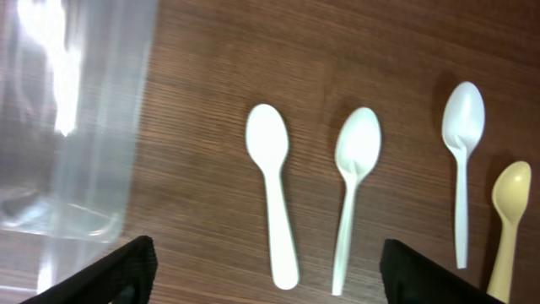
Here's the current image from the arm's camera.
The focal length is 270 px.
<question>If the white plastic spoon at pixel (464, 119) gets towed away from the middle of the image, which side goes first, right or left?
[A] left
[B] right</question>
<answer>B</answer>
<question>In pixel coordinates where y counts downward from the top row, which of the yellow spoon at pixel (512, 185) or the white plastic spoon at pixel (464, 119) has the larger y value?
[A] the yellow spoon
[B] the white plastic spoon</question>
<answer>A</answer>
